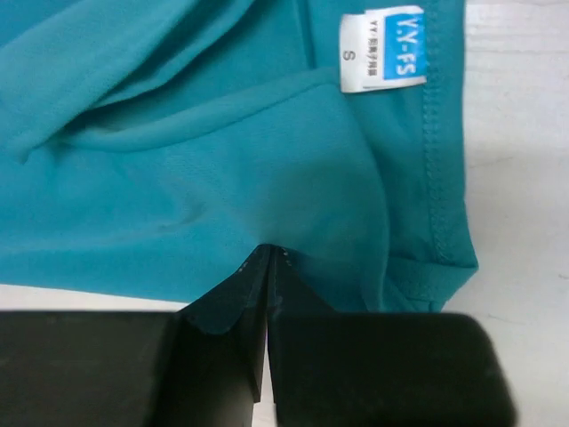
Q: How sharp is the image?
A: Somewhat soft and slightly blurry.
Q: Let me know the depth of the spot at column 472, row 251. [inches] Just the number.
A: 4.9
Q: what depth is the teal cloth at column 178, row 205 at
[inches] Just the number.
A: 6.1
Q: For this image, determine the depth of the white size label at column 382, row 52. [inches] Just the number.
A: 4.6
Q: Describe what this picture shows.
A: A folded, wrinkled teal piece of fabric with a small white and blue tag lies on a pale surface, with dark gripper fingers at the bottom of the view.
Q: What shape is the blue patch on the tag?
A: The blue patch is roughly rectangular.
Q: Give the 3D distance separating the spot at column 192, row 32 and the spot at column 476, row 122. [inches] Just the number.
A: 4.2
